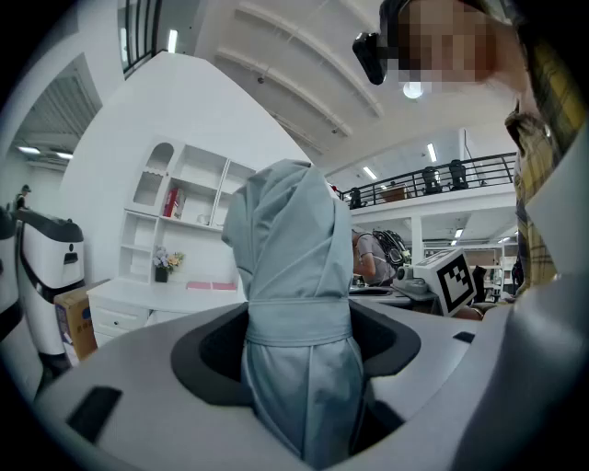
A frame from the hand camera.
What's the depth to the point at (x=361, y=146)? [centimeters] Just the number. 414.5
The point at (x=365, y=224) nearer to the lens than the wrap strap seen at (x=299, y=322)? No
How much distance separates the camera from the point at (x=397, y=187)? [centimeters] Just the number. 352.3
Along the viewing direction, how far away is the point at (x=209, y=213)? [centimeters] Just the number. 115.6
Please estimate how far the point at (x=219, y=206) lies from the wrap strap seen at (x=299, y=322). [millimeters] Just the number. 1388
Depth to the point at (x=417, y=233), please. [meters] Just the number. 2.797
